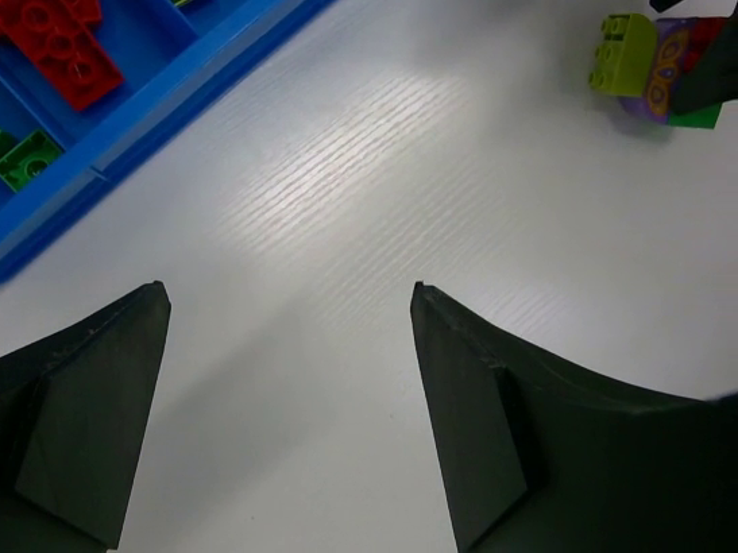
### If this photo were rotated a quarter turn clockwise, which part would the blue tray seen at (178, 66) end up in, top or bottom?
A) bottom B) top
B) top

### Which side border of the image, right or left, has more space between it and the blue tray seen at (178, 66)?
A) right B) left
A) right

